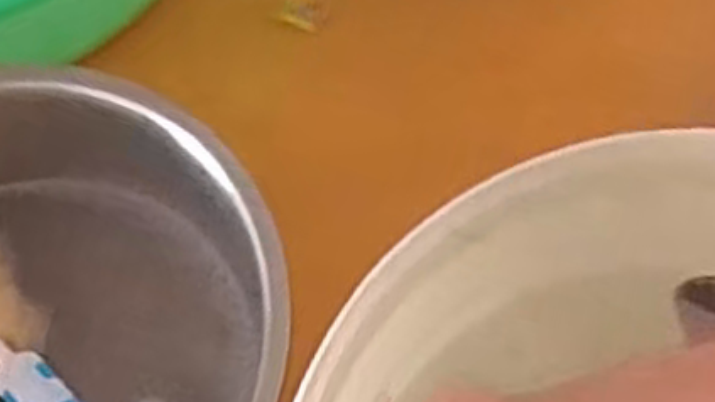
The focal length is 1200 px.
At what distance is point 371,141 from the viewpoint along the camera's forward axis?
0.734m

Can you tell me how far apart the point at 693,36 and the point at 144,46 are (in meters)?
0.344

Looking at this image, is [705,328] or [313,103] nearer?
[705,328]

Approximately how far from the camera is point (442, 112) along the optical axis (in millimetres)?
739

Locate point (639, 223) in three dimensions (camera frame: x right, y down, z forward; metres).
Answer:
(0.095, 0.008, 0.399)

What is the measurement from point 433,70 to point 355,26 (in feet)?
0.181

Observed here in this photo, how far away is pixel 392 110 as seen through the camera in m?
0.734

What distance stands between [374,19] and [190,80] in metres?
0.118

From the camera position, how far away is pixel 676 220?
0.398m

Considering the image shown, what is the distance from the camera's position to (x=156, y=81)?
0.715 meters

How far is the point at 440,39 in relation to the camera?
28.94 inches

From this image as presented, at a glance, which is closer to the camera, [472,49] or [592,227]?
[592,227]

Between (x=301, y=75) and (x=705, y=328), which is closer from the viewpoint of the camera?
(x=705, y=328)

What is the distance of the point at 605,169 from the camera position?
0.393 m

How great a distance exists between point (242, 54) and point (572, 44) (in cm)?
20.5

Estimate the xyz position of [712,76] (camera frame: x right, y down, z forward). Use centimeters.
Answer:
(22.8, -7.9, 75.6)

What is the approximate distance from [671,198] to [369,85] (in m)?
0.357

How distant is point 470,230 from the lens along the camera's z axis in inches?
15.54

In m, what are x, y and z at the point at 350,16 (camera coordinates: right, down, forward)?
(-0.004, -0.114, 0.736)

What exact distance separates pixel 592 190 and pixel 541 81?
35.6 cm

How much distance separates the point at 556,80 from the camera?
0.743m
